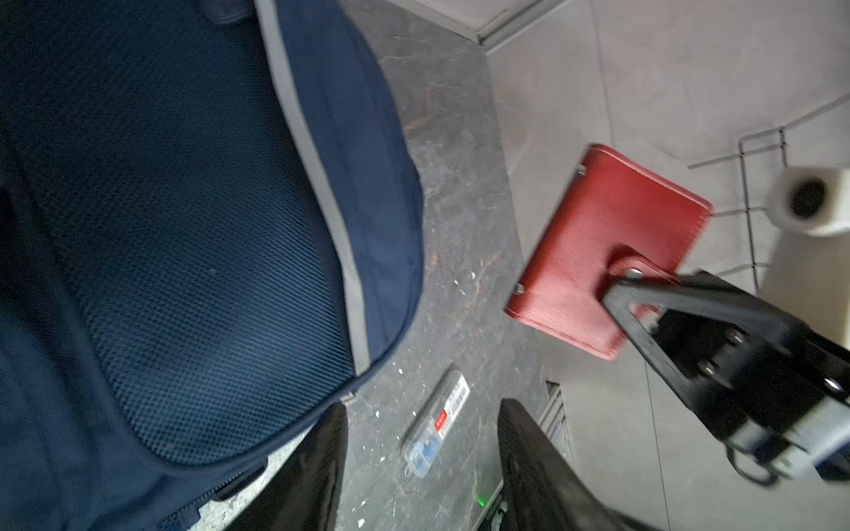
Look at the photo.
1. how far ahead along the gripper direction is the navy backpack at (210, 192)
Tell me briefly.
About 7.7 cm, forward only.
2. Where does the navy backpack sit, left or right, with respect to the gripper? Tell me briefly.
It's left for the navy backpack.
